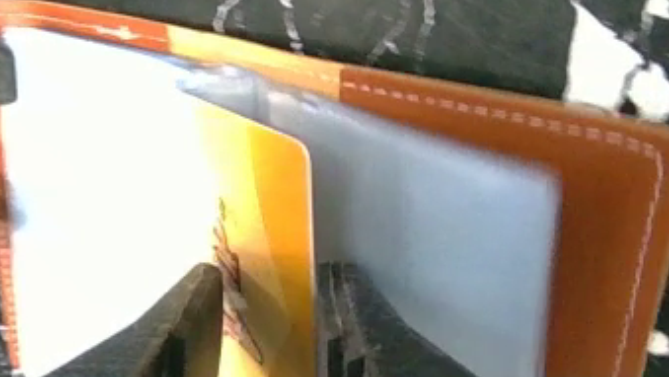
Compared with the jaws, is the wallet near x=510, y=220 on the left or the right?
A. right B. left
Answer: A.
